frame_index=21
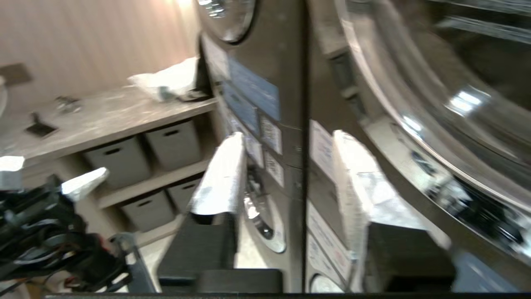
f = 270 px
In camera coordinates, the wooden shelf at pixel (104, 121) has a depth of 1215 mm.
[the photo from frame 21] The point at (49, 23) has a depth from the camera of 1165 mm.
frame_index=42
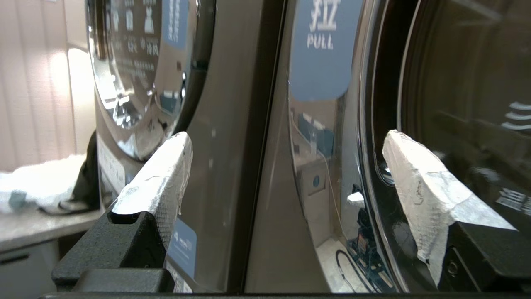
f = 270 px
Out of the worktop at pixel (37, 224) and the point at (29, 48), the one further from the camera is the point at (29, 48).
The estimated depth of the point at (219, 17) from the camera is 315 mm.
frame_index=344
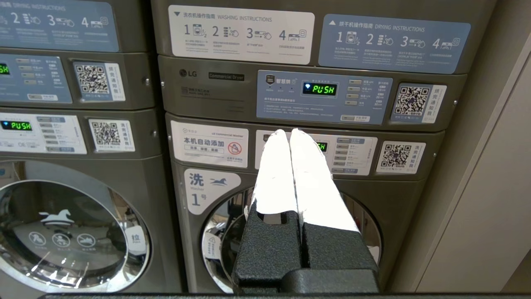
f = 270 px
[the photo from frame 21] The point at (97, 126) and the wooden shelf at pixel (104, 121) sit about 41 mm from each other.
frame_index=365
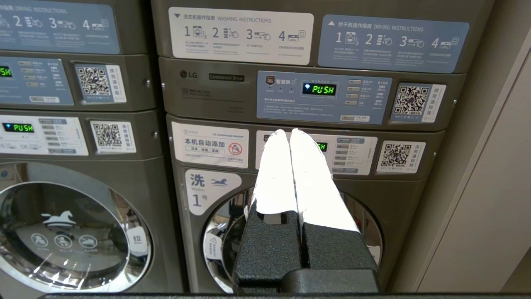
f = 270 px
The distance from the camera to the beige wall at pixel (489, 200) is 694 mm.
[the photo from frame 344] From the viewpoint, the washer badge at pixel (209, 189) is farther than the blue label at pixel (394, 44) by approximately 188 mm.
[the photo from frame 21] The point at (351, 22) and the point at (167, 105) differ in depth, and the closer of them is the point at (351, 22).
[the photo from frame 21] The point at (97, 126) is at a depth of 1186 mm.
